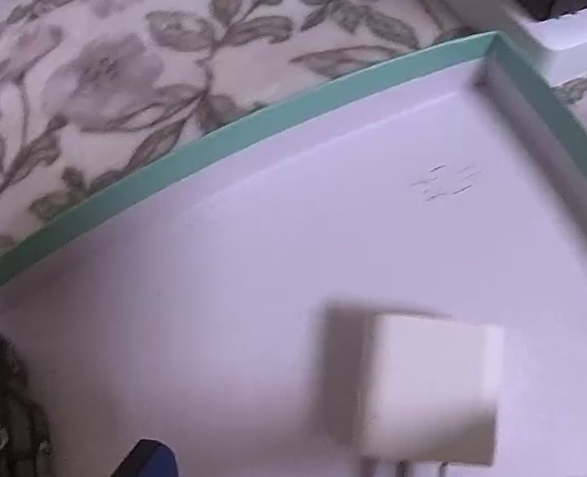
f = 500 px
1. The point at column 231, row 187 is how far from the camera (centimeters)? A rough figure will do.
It's 20 cm away.
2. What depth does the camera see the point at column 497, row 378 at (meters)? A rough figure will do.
It's about 0.13 m away.
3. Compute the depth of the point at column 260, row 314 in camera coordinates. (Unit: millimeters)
Roughly 177 mm from the viewpoint.
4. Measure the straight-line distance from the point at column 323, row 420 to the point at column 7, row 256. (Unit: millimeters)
Around 135 mm, point to point.
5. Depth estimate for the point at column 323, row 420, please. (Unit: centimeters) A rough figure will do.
That's 16 cm.
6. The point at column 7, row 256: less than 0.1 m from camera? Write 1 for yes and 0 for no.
0
